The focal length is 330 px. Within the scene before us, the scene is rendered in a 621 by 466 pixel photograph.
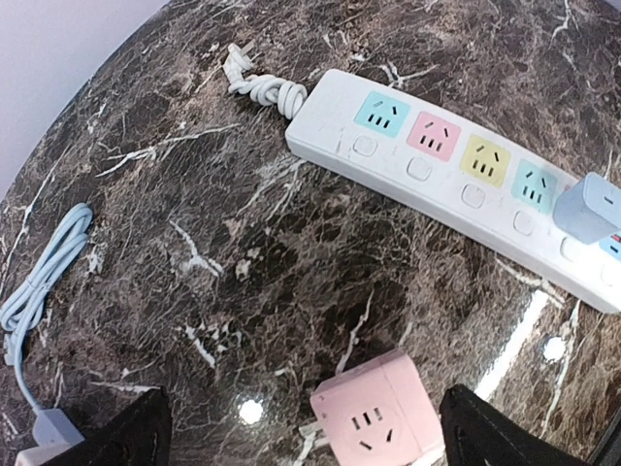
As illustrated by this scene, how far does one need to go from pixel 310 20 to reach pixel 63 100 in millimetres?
364

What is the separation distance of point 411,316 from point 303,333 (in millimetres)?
78

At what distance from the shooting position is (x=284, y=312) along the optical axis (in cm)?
23.7

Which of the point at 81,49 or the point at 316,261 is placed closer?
the point at 316,261

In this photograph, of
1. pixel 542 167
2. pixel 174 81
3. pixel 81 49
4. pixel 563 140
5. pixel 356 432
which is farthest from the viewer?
pixel 81 49

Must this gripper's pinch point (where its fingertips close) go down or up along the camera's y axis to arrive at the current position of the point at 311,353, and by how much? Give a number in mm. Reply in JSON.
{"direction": "down", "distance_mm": 30}

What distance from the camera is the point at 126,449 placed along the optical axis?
0.205ft

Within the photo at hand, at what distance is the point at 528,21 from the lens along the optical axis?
27.0 centimetres

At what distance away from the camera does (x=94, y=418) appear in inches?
9.39

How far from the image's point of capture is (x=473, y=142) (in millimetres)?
214

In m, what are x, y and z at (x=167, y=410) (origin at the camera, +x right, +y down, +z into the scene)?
(-0.043, 0.056, 0.091)

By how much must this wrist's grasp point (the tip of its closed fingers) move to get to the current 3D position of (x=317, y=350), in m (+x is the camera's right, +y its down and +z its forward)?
(0.008, 0.028, 0.133)

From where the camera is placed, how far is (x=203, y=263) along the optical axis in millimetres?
259

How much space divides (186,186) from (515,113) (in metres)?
0.305

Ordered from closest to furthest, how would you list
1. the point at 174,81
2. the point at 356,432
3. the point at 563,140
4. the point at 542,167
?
1. the point at 356,432
2. the point at 542,167
3. the point at 563,140
4. the point at 174,81

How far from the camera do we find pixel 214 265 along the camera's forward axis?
0.841 feet

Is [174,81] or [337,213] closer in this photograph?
[337,213]

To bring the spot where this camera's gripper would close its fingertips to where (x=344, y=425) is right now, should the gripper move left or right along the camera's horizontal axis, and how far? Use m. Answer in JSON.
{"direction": "right", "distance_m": 0.020}

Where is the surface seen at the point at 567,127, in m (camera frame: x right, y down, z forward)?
(0.247, -0.100, 0.232)

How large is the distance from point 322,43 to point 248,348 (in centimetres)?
29.2

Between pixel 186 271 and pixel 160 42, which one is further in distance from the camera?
pixel 160 42

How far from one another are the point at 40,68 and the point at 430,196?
1.640 feet

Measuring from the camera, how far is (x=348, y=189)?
253 mm

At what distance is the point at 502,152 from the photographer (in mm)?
208

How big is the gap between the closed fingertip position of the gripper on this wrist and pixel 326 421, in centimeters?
7.9

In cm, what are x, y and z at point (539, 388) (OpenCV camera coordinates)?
(17.5, 11.4, 18.5)

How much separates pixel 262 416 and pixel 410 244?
16.7cm
